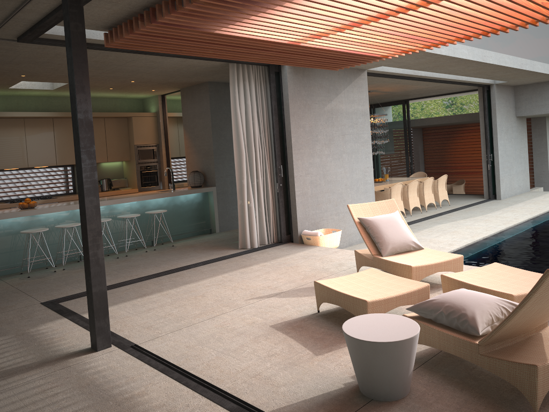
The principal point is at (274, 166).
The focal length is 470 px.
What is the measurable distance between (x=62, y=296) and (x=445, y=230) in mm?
7089

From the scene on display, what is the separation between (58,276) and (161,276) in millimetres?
1534

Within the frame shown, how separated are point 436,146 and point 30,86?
1670 cm

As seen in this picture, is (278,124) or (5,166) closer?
(278,124)

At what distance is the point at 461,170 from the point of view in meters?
18.8

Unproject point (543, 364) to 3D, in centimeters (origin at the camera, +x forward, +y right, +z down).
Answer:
(255, 145, 107)

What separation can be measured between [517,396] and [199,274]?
164 inches

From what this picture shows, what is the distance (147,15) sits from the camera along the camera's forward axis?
14.6 ft

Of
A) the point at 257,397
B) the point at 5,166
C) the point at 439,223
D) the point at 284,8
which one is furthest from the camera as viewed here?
the point at 439,223

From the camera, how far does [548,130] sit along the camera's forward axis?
641 inches

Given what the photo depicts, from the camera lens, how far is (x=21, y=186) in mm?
9453

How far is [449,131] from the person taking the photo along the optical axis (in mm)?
19044

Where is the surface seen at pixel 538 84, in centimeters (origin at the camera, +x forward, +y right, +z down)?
(1377, 766, -237)

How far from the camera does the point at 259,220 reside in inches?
304

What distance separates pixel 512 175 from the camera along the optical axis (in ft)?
45.9

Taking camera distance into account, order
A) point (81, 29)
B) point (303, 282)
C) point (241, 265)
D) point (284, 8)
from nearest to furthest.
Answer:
point (81, 29) → point (284, 8) → point (303, 282) → point (241, 265)

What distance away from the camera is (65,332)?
4321mm

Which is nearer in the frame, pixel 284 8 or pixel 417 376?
pixel 417 376

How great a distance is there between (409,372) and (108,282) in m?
4.31

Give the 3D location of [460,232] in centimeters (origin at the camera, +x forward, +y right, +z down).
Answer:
(920, 361, 129)

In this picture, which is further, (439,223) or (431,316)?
(439,223)

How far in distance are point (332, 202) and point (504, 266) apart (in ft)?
13.2

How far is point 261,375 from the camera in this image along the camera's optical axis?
3.26 metres
